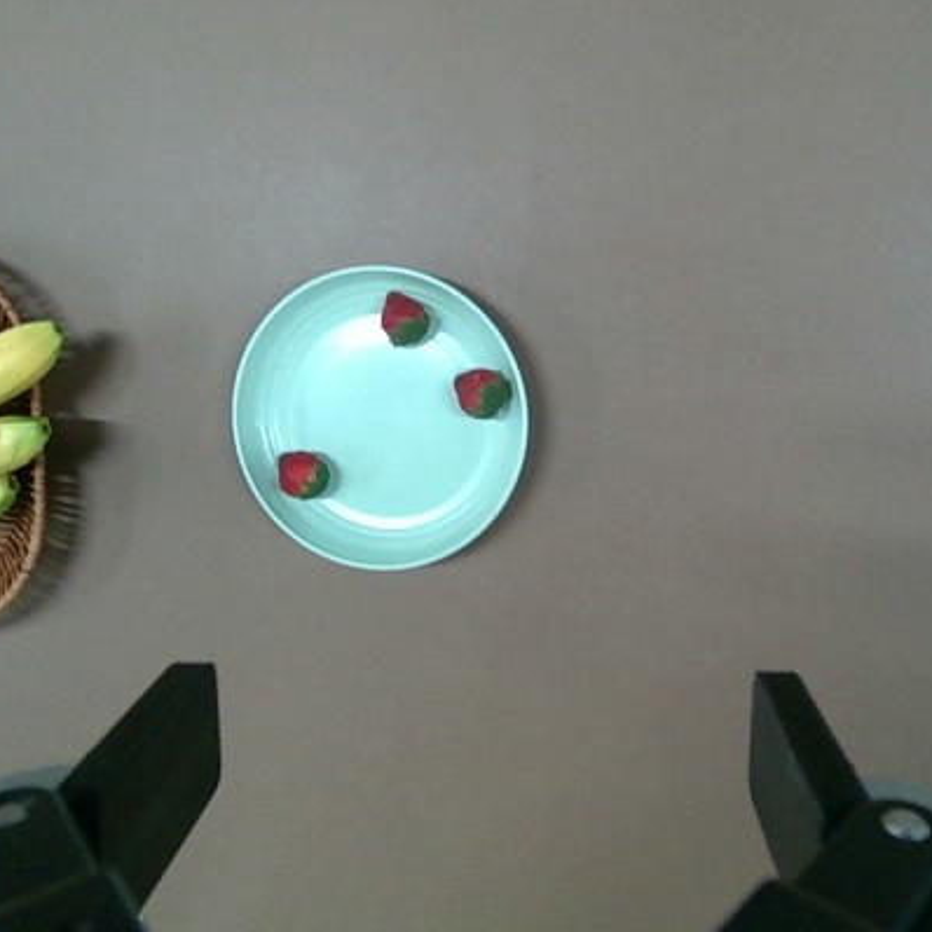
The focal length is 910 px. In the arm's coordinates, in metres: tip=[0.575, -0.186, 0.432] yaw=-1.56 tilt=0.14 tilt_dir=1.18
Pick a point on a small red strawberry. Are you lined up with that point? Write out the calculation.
Small red strawberry: pixel (481, 392)
Where the gripper would land: (612, 450)
Offset right in the image: about -0.080 m
Offset up in the image: about 0.041 m
Image right, in the arm's axes = (cos(yaw), sin(yaw)) = (cos(-1.56), sin(-1.56)) = (0.011, -1.000)
Image up, in the arm's axes = (-sin(yaw), cos(yaw)) = (1.000, 0.011)
Move = offset right * image right + offset up * image up = -0.080 * (0.011, -1.000) + 0.041 * (1.000, 0.011) = (0.040, 0.080) m
Target = tip + move = (0.575, -0.186) + (0.040, 0.080) = (0.615, -0.106) m
Length of the move = sqrt(0.040^2 + 0.080^2) = 0.089 m
Lined up (within 0.02 m)? 0.089 >= 0.02, so no
